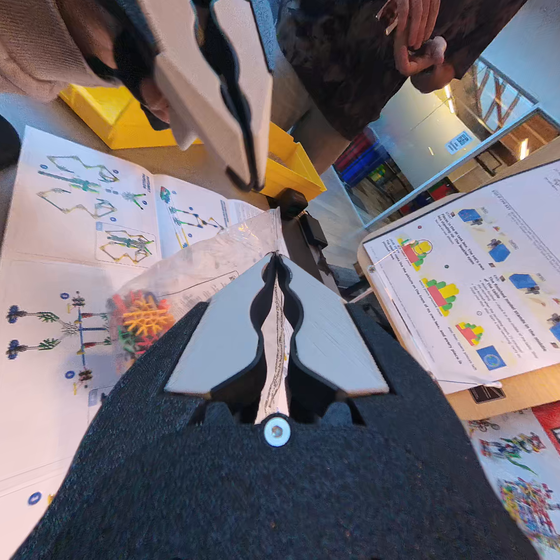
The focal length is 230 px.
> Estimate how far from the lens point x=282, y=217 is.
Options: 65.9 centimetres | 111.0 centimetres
65.9 centimetres
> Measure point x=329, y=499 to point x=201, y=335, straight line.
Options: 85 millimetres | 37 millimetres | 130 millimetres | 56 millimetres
56 millimetres
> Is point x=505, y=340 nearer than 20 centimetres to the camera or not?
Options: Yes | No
No
